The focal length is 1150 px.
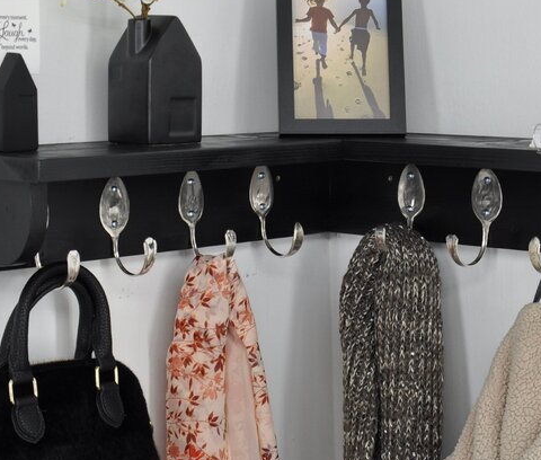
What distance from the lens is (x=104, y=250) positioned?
125 centimetres

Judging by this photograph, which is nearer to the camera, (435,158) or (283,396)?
(435,158)

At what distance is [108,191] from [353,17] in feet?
1.19

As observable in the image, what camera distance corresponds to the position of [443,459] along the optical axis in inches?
53.6

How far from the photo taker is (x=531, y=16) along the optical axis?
1262mm

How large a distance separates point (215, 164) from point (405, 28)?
357 mm

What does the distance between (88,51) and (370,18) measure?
13.1 inches

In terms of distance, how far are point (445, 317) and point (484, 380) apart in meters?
0.09

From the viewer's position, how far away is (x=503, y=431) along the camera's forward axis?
114 centimetres

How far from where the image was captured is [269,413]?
4.28ft

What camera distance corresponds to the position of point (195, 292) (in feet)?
4.15

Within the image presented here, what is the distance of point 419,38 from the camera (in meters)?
1.39

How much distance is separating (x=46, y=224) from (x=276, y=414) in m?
0.47

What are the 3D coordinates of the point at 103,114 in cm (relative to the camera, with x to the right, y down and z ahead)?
(-18, -13, 128)

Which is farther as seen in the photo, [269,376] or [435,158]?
[269,376]

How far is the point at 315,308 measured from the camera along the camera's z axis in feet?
4.91

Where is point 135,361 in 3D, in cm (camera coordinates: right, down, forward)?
(-15, 15, 131)

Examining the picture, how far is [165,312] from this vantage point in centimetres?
133

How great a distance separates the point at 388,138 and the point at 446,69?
11cm

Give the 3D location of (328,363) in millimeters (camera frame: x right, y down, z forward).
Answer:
(77, 175, 1522)
